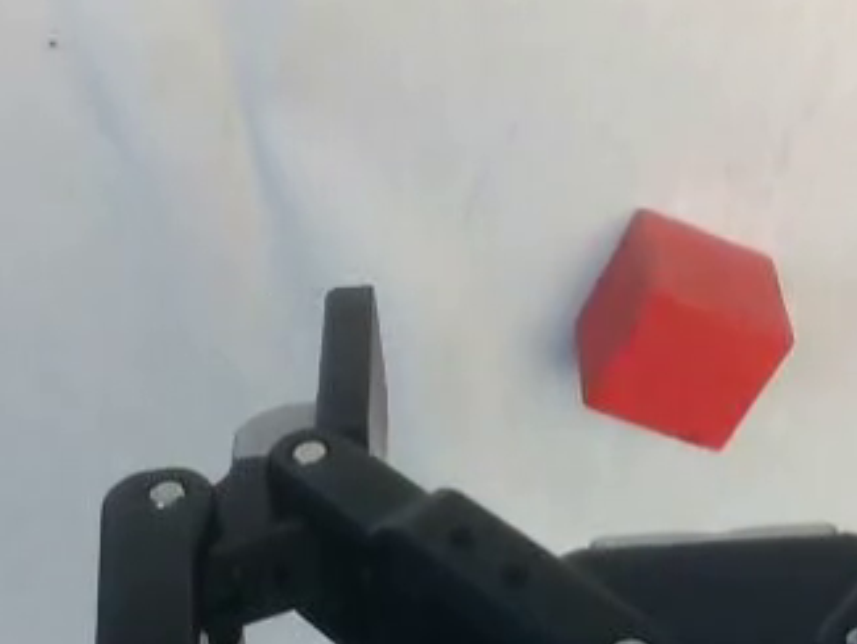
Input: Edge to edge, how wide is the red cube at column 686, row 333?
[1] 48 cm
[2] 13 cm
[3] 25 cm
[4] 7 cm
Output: [4] 7 cm
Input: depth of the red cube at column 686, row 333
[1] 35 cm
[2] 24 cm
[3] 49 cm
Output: [3] 49 cm
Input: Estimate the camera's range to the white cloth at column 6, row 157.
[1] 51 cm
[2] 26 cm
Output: [1] 51 cm
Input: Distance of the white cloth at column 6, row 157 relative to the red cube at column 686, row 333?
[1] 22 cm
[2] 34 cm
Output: [1] 22 cm
